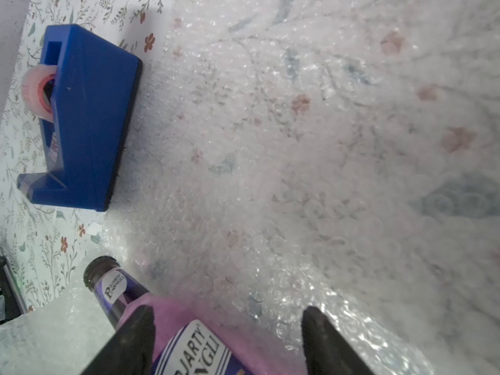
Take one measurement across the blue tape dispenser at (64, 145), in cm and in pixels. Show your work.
Real size ≈ 14.5 cm
Opposite edges: (50, 206), (92, 33)
Apparent size = sqrt((92 - 50)^2 + (206 - 33)^2) = 178 px
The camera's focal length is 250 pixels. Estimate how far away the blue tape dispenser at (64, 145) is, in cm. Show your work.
Depth = focal length * real size / apparent size = 250 * 14.5 / 178 = 20.4 cm
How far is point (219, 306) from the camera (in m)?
0.18
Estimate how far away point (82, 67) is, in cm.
20.8
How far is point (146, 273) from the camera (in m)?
0.23
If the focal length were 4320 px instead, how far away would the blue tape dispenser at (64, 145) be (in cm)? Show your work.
Depth = focal length * real size / apparent size = 4320 * 14.5 / 178 = 351.9 cm
